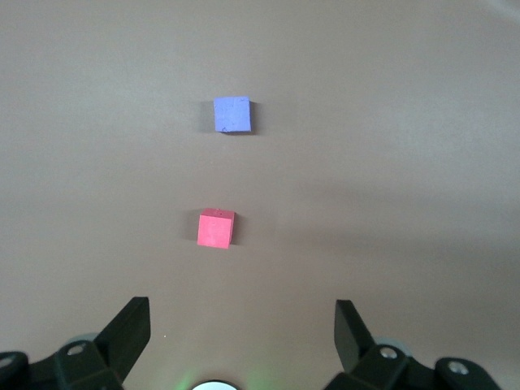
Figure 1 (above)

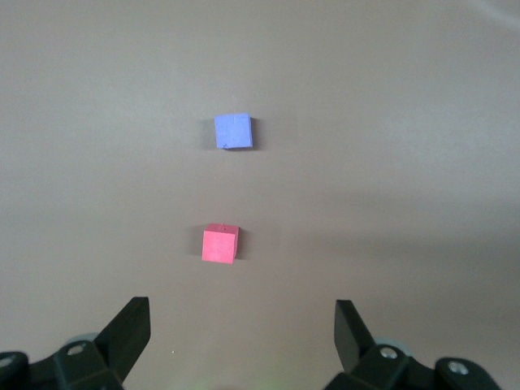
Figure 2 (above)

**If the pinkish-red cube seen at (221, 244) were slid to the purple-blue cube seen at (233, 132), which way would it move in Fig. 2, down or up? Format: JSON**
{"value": "up"}

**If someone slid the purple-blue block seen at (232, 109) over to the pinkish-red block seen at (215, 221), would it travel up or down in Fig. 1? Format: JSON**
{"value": "down"}

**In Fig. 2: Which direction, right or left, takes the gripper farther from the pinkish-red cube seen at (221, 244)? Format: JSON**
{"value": "right"}

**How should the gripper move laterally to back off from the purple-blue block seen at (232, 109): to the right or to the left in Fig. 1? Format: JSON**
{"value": "right"}

